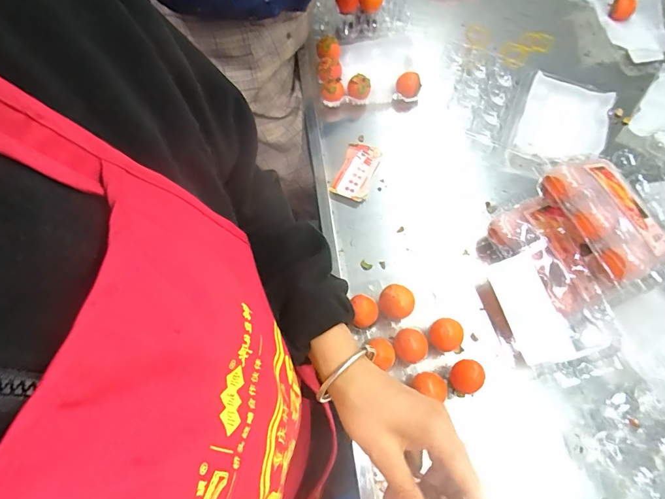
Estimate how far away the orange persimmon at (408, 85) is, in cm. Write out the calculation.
Edges: (409, 71), (409, 99)
Actual size ~ 5.1 cm
Size in pixels = 99 - 71 = 28 px
Focal length ~ 400 px
Depth = focal length * actual size / size in pixels = 400 * 5.1 / 28 = 72.9 cm
